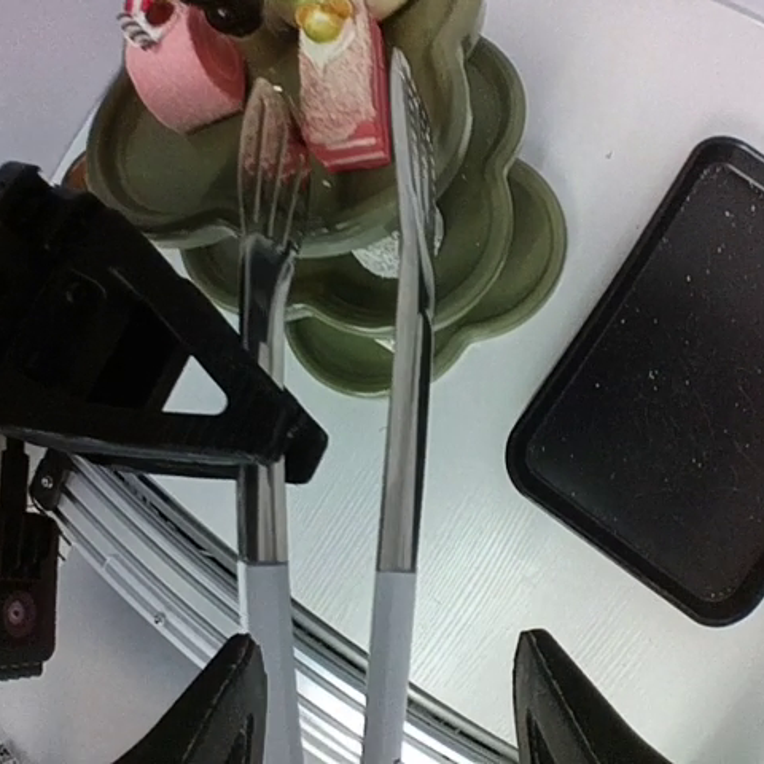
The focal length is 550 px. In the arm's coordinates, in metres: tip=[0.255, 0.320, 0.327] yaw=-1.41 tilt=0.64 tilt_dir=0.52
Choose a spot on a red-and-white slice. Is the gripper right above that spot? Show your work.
Red-and-white slice: at (343, 96)
Where the gripper would land: (502, 503)
Error right in the image ≈ -0.029 m
Error up in the image ≈ 0.164 m
Image right, in the arm's axes = (cos(yaw), sin(yaw)) = (cos(-1.41), sin(-1.41)) = (0.160, -0.987)
Image up, in the arm's axes = (-sin(yaw), cos(yaw)) = (0.987, 0.160)
Move = error right * image right + error up * image up = -0.029 * (0.160, -0.987) + 0.164 * (0.987, 0.160) = (0.157, 0.055) m
Goal = tip + move = (0.255, 0.320) + (0.157, 0.055) = (0.412, 0.375) m
Length of the move = sqrt(0.157^2 + 0.055^2) = 0.166 m
Lined up (within 0.02 m)? 0.166 >= 0.02, so no
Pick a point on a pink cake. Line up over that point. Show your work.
Pink cake: at (183, 66)
Where the gripper would land: (502, 503)
Error right in the image ≈ -0.093 m
Error up in the image ≈ 0.189 m
Image right, in the arm's axes = (cos(yaw), sin(yaw)) = (cos(-1.41), sin(-1.41)) = (0.160, -0.987)
Image up, in the arm's axes = (-sin(yaw), cos(yaw)) = (0.987, 0.160)
Move = error right * image right + error up * image up = -0.093 * (0.160, -0.987) + 0.189 * (0.987, 0.160) = (0.172, 0.122) m
Goal = tip + move = (0.255, 0.320) + (0.172, 0.122) = (0.427, 0.442) m
Length of the move = sqrt(0.172^2 + 0.122^2) = 0.211 m
Already lined up (within 0.02 m)? 0.211 >= 0.02, so no
